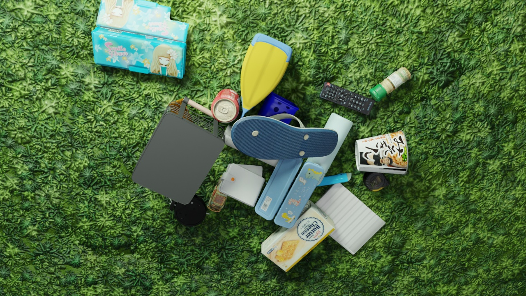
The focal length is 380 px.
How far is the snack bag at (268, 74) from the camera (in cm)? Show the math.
Edge pixels: (275, 39), (241, 117)
Physical span across the line of sight ≈ 21.4 cm
Span in the image = sqrt((275 - 241)^2 + (117 - 39)^2) = 85 px
Distance from the camera = focal length * physical span / span in the image = 380 * 21.4 / 85 = 95.7 cm
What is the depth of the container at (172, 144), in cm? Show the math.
Edge pixels: (199, 105), (151, 190)
Physical span across the line of sight ≈ 25.5 cm
Span in the image = sqrt((199 - 151)^2 + (190 - 105)^2) = 98 px
Distance from the camera = focal length * physical span / span in the image = 380 * 25.5 / 98 = 98.9 cm
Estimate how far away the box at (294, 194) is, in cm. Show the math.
Edge pixels: (313, 163), (275, 224)
Physical span across the line of sight ≈ 19.6 cm
Span in the image = sqrt((313 - 275)^2 + (224 - 163)^2) = 72 px
Distance from the camera = focal length * physical span / span in the image = 380 * 19.6 / 72 = 103.4 cm
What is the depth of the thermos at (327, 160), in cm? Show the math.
Edge pixels: (351, 121), (322, 175)
Physical span across the line of sight ≈ 17.0 cm
Span in the image = sqrt((351 - 322)^2 + (175 - 121)^2) = 61 px
Distance from the camera = focal length * physical span / span in the image = 380 * 17.0 / 61 = 105.9 cm
